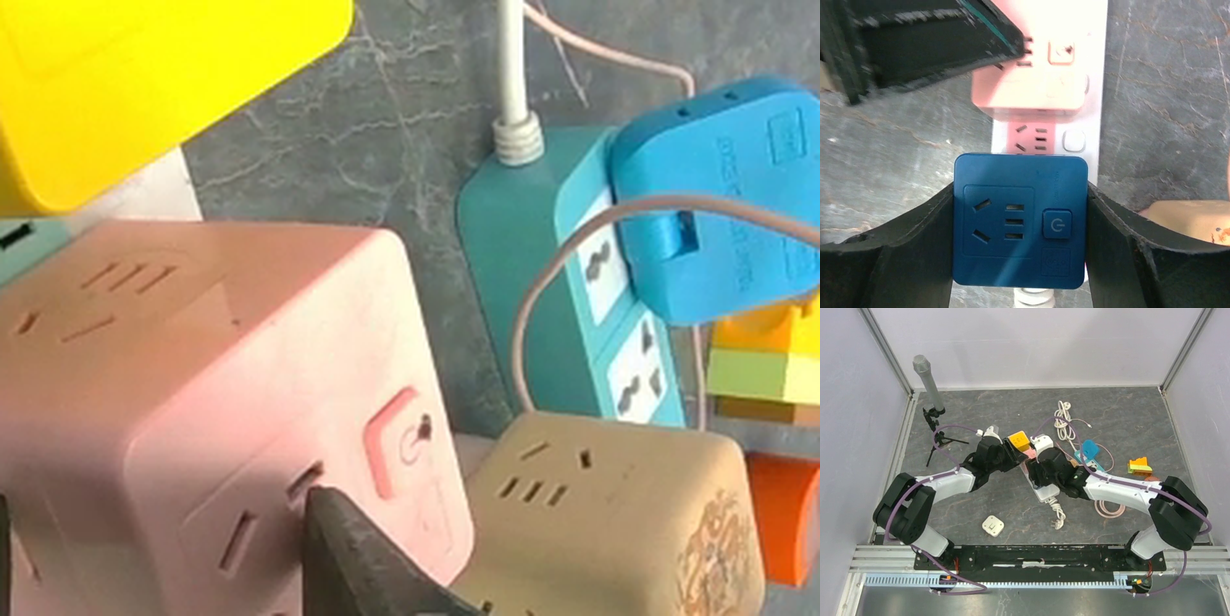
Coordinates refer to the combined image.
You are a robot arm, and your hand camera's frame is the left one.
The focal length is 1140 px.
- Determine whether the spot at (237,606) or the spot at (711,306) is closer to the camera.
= spot at (237,606)
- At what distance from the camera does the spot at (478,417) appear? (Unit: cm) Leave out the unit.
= 36.0
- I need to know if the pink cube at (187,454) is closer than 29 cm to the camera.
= yes
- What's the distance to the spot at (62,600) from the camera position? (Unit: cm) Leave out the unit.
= 14.3
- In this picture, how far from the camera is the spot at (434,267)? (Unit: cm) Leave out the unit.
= 33.3
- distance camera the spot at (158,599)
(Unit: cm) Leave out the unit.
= 13.1
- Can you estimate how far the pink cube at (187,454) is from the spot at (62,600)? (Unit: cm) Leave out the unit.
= 3.2
